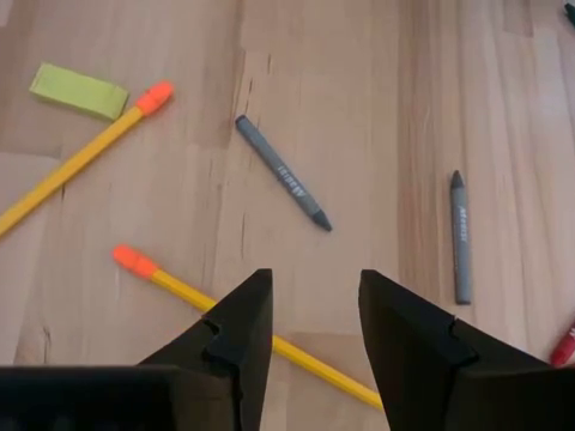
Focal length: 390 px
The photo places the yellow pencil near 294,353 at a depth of 8.2 inches.
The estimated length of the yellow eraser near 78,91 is 2.0 inches.
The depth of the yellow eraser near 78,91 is 8.7 inches.
